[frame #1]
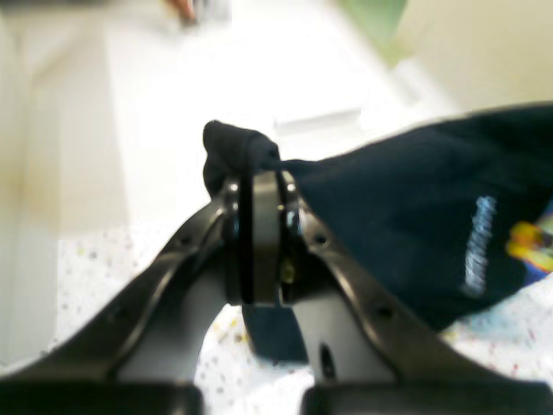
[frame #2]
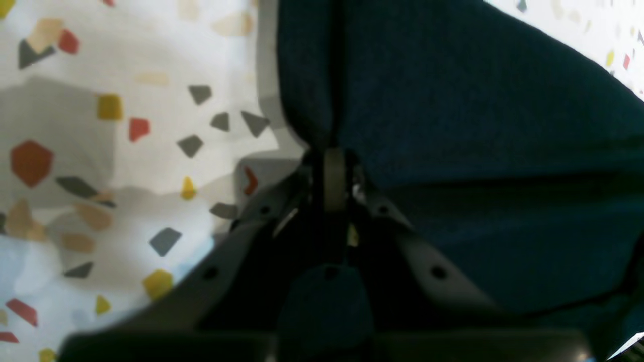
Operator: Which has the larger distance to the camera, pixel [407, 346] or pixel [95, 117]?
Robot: Pixel [95, 117], I'd say.
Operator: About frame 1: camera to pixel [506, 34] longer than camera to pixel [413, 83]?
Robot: no
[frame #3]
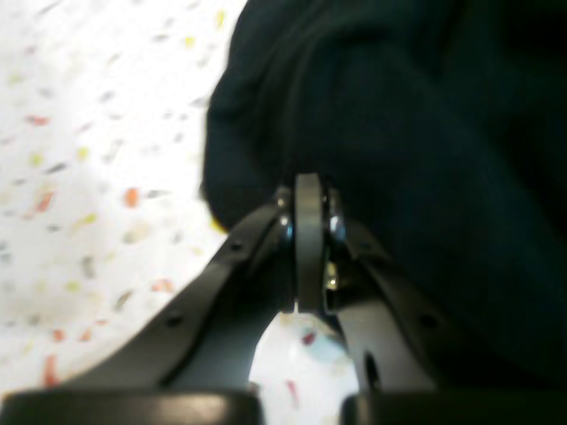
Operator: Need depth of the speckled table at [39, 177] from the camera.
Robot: It's roughly 8.8 inches from the lens.
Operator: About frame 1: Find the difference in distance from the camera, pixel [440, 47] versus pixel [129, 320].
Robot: Approximately 29.8 inches.
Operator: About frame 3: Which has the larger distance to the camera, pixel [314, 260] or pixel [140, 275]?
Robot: Pixel [140, 275] is further away.
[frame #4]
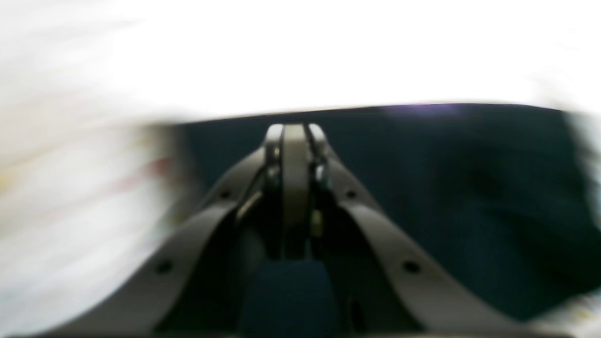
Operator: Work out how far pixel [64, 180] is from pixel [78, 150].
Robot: My estimate is 0.7 inches.
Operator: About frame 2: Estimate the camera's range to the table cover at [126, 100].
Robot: About 3.5 inches from the camera.
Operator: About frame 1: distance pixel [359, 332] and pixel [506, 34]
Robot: My estimate is 33.8 inches.
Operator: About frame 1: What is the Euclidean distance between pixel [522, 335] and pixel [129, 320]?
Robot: I'd say 24.8 inches.
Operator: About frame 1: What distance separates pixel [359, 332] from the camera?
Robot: It's about 2.4 inches away.
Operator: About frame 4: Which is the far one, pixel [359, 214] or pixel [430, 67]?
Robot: Pixel [430, 67], it's more distant.
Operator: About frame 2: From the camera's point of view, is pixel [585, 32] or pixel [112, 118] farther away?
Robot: Pixel [585, 32] is more distant.
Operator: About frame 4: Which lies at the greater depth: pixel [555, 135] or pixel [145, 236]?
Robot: Probably pixel [555, 135].
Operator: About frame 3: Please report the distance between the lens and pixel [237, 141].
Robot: Maybe 6.8 inches.
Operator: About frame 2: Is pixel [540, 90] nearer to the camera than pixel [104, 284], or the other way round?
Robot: Pretty sure it's pixel [104, 284].
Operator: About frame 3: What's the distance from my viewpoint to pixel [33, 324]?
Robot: The camera is 8.1 inches from pixel [33, 324].
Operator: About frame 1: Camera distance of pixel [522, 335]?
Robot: It's about 19.8 inches away.
